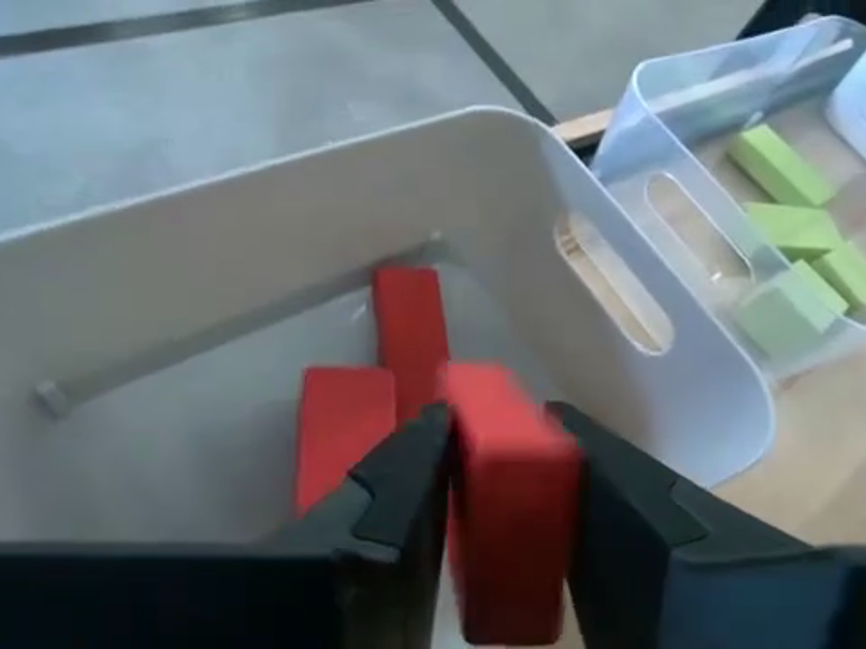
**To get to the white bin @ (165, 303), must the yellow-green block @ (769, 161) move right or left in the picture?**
Left

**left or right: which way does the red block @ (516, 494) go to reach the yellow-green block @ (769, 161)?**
Right

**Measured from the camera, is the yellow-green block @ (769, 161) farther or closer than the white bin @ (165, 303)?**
Farther

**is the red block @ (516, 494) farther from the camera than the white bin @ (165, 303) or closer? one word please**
Closer

